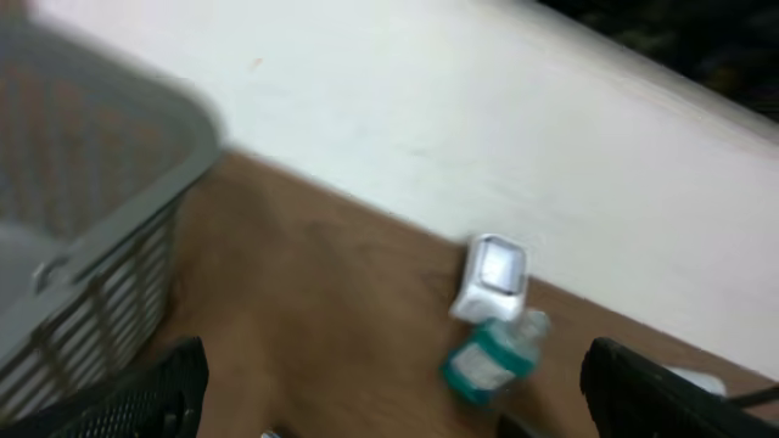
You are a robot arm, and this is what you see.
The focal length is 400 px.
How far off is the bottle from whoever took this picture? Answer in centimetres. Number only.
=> 44.7
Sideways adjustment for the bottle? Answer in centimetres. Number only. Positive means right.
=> +11.7
